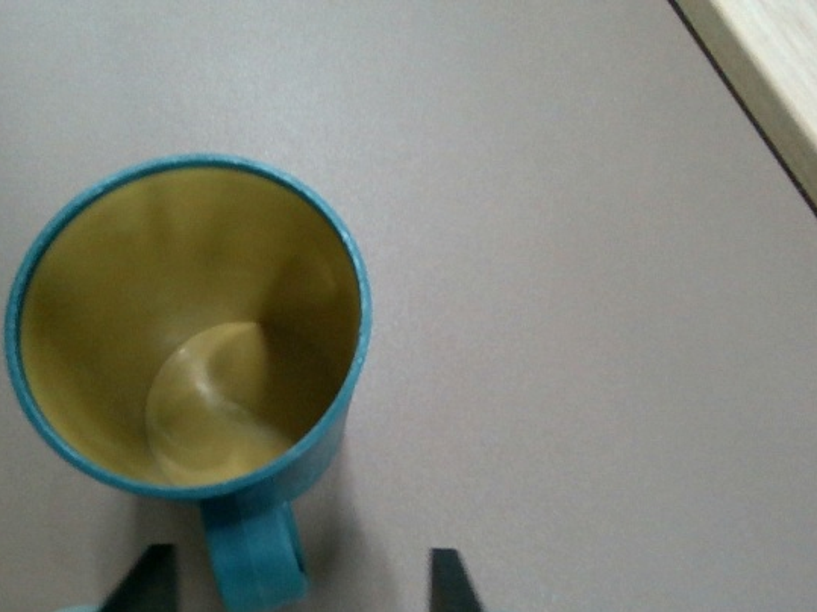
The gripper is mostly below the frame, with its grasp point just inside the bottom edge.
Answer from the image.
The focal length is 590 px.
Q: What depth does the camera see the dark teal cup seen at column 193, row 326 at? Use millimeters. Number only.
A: 214
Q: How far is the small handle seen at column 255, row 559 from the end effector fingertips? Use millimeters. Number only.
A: 47
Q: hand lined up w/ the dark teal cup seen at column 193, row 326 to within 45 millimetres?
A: no
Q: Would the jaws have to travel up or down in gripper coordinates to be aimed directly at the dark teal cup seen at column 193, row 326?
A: up
